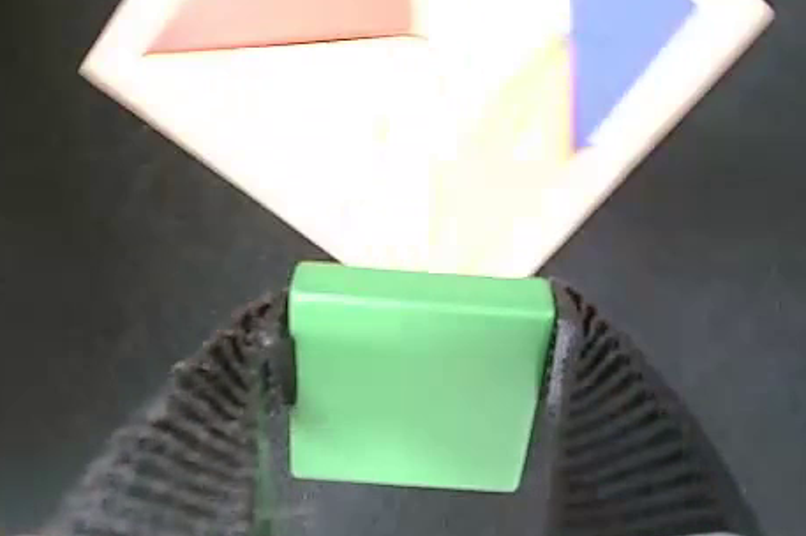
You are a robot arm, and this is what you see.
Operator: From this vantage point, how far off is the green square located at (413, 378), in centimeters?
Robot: Depth: 13 cm.
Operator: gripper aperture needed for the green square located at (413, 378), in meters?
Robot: The green square located at (413, 378): about 0.04 m.
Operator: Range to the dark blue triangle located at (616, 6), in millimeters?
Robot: 203 mm or so.
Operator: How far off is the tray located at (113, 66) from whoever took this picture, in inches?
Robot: Approximately 8 in.
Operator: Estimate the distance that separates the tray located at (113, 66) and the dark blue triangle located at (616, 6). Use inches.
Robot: It comes to 5 in.
